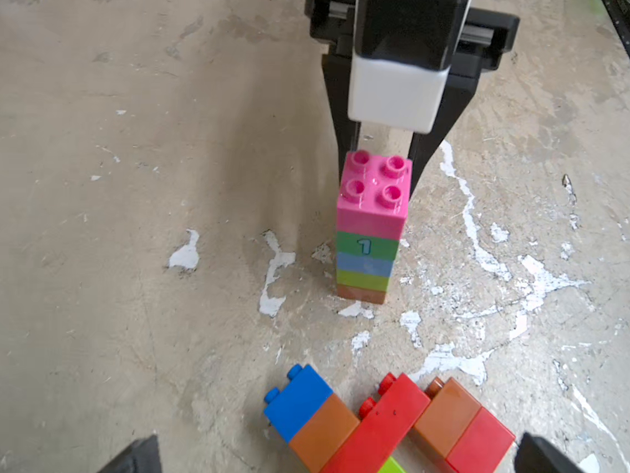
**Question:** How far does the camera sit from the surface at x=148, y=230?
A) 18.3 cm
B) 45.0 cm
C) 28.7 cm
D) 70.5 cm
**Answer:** C

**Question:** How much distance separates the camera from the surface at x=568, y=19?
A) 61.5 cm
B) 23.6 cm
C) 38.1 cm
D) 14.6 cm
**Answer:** C

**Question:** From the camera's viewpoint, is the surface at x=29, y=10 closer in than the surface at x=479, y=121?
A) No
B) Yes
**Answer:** A

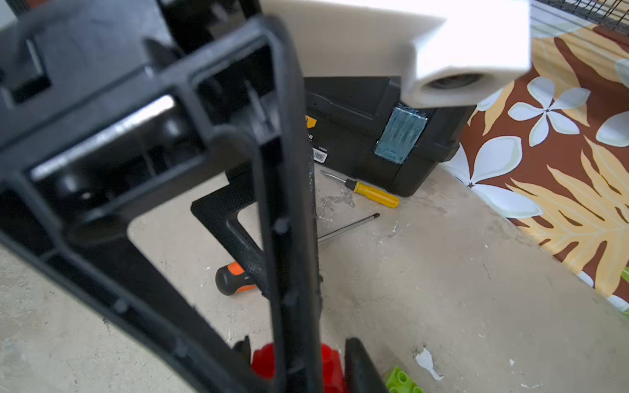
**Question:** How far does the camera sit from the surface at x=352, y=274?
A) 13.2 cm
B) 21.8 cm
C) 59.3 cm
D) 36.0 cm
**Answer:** D

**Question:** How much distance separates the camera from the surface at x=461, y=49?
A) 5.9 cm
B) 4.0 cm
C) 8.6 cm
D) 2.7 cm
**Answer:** C

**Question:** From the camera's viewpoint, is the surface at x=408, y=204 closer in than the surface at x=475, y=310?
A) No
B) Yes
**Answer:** A

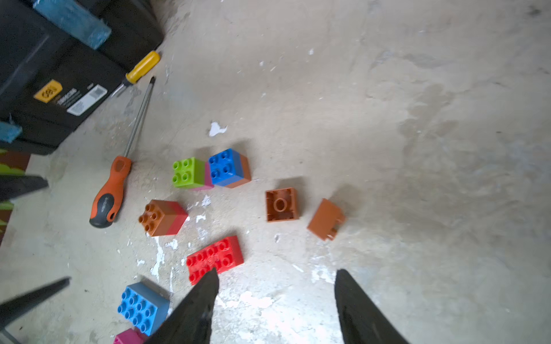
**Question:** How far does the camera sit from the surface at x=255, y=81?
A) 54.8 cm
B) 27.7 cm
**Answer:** B

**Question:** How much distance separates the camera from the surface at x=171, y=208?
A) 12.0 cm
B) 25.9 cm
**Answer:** B

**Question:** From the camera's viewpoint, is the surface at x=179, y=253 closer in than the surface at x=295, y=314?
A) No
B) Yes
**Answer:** A

